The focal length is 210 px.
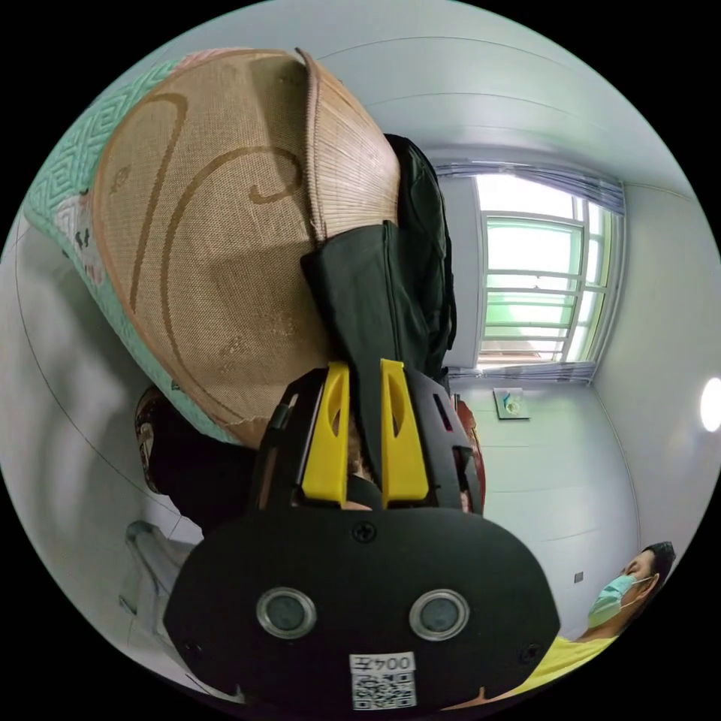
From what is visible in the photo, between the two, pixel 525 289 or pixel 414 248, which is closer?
pixel 414 248

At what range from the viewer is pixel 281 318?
0.171 metres

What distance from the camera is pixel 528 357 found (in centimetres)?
265.5

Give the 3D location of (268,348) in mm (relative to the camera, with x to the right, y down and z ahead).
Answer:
(-83, -16, 180)

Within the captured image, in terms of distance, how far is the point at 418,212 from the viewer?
20.24 inches

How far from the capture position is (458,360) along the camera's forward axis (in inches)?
119.55

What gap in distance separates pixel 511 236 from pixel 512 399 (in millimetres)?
2211

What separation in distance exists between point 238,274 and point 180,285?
0.055 meters

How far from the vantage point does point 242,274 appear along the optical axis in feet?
0.473

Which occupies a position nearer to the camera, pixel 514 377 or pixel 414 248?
pixel 414 248

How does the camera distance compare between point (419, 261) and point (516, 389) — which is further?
point (516, 389)

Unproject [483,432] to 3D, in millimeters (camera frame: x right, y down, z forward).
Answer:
(1588, 859, 2435)

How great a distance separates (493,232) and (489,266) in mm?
428

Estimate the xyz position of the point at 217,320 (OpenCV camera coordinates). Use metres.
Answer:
(-0.123, -0.039, 0.155)

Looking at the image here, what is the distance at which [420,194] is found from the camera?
0.487m

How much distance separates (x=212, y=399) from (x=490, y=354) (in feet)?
11.424

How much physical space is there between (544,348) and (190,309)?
372.9 centimetres

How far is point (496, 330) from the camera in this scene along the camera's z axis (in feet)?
8.770

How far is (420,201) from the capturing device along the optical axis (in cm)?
49.8

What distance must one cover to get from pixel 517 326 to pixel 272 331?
3314 mm

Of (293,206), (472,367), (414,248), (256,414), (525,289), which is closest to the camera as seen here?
(293,206)

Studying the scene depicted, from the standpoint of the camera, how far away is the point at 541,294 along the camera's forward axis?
210.8cm

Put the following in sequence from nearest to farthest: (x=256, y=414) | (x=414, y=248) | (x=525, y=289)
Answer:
(x=256, y=414)
(x=414, y=248)
(x=525, y=289)
